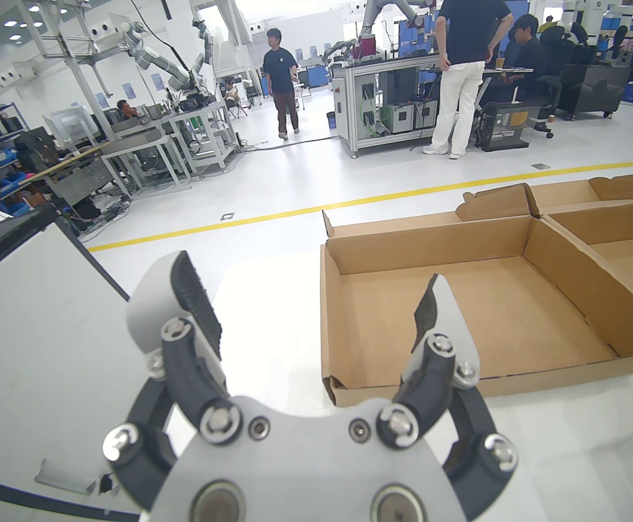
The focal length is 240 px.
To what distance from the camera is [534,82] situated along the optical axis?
2271 millimetres

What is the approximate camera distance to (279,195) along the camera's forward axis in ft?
8.107

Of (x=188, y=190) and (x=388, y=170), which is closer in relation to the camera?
(x=388, y=170)

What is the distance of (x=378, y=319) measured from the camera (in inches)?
12.54

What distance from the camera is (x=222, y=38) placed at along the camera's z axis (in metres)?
4.957

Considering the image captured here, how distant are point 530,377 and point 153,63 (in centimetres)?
372.8

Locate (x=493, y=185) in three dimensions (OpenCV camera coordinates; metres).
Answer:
(1.583, -0.674, 1.943)

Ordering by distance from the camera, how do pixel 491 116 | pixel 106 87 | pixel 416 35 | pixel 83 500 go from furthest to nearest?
pixel 106 87 > pixel 416 35 > pixel 491 116 > pixel 83 500

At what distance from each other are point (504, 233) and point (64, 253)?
28.85 inches

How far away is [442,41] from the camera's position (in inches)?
67.63

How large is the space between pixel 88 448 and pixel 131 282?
5.866 ft

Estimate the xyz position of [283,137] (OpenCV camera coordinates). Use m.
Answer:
(-0.417, -2.125, 3.912)

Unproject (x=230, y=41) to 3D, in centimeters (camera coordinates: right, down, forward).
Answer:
(-177.0, -505.9, 505.2)

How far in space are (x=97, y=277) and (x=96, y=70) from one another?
459.3cm

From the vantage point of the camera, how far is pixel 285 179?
2.752 meters

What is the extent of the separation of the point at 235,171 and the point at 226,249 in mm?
1862

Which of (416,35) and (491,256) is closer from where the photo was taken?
(491,256)

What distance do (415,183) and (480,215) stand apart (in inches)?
76.52

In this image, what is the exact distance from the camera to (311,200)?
7.446 feet

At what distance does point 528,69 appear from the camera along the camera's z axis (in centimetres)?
214.2

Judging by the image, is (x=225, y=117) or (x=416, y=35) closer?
(x=416, y=35)

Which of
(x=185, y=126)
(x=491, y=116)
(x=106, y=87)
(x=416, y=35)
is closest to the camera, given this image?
(x=491, y=116)

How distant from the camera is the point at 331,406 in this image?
25.4 cm
